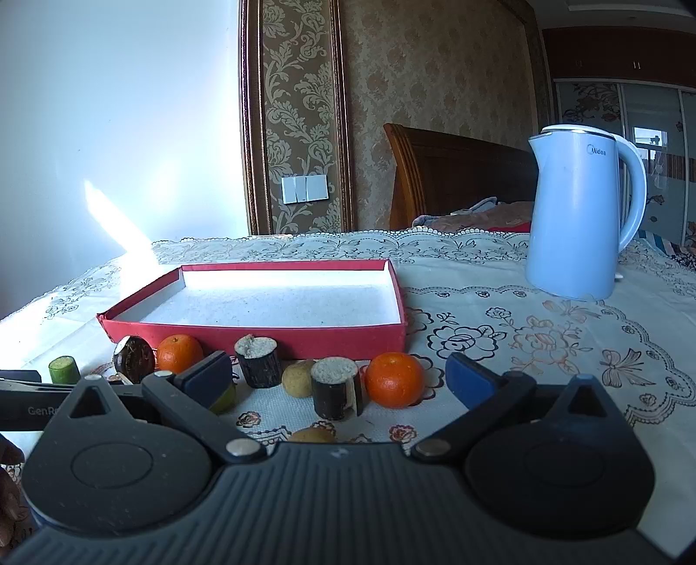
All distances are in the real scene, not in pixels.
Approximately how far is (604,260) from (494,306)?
18.6cm

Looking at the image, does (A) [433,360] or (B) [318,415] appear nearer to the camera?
(B) [318,415]

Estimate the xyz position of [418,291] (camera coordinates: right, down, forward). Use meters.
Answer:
(0.102, 0.021, 0.407)

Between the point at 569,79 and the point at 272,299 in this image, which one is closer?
the point at 272,299

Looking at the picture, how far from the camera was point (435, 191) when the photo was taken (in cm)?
135.3

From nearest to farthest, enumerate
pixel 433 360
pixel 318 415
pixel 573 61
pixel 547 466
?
pixel 547 466
pixel 318 415
pixel 433 360
pixel 573 61

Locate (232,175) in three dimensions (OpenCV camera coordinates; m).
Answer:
(-0.340, -0.322, 0.968)

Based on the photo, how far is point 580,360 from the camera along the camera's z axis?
228 millimetres

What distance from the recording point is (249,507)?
0.040 metres

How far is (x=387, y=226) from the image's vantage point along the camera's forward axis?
1.404 metres

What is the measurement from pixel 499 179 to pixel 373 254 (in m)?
1.576

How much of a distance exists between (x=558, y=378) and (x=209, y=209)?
1.012 m

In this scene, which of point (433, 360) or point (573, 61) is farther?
point (573, 61)

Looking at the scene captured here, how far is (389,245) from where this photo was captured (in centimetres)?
63.4

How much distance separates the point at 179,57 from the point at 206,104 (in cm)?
20.8

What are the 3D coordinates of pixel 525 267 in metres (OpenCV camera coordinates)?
(0.287, -0.012, 0.440)

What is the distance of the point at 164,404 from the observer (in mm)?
67

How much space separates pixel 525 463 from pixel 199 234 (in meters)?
1.065

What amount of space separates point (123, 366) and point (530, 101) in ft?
9.891

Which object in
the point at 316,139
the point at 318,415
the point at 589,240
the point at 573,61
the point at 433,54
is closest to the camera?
the point at 318,415

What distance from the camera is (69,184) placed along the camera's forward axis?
0.699 m

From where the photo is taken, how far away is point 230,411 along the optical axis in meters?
0.215

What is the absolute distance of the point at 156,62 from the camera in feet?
2.431
